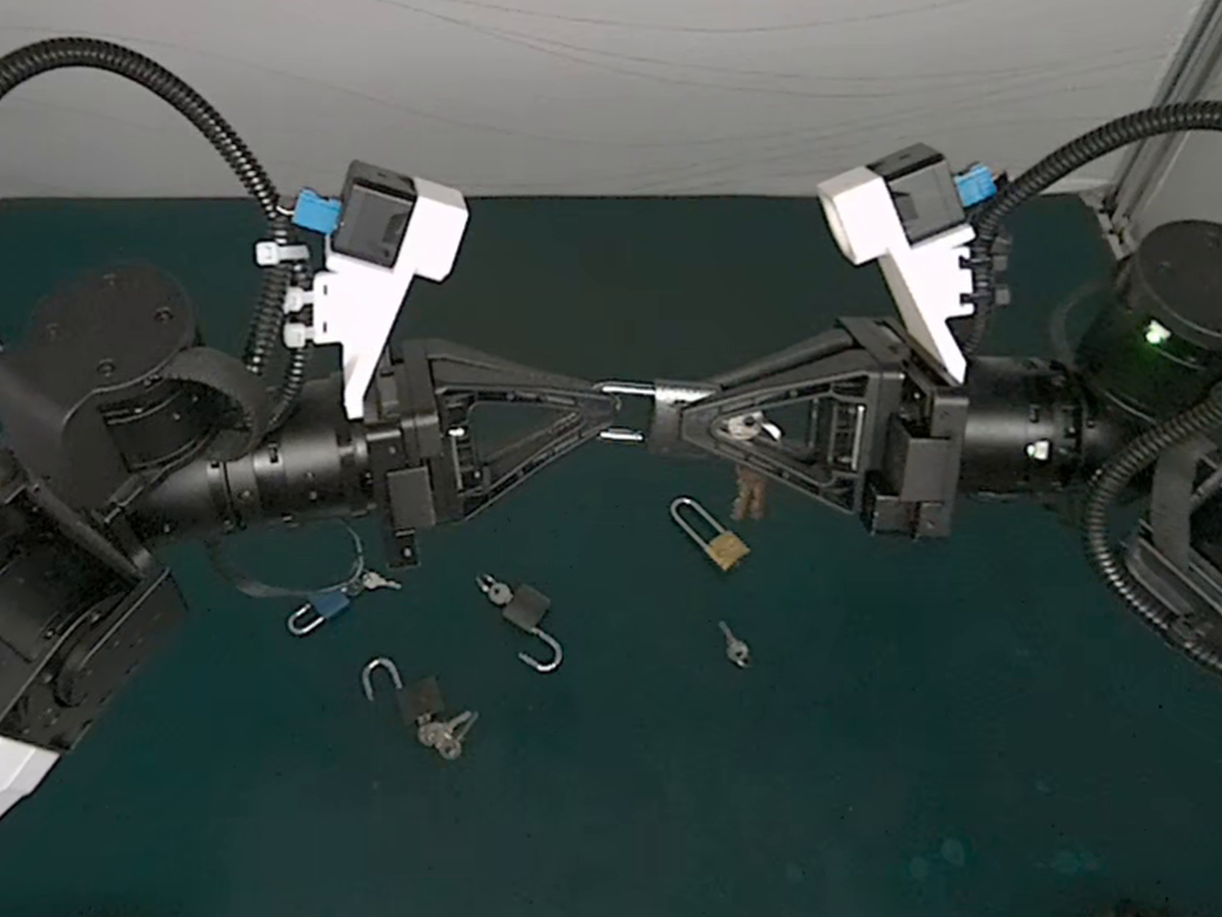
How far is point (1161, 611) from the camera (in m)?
0.45
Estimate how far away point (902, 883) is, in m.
0.83
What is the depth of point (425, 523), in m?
0.46
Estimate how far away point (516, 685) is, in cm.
91.6
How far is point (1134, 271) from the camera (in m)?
0.44
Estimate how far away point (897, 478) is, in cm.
48.4
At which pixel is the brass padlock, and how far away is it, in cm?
(725, 549), 97.8 cm
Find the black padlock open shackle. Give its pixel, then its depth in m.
(529, 604), 0.950 m
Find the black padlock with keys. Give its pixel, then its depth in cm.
(446, 730), 88.5 cm
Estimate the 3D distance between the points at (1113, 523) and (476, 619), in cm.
57.0
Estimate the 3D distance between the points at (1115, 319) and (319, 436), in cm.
30.0
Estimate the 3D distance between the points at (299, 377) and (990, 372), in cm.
28.0
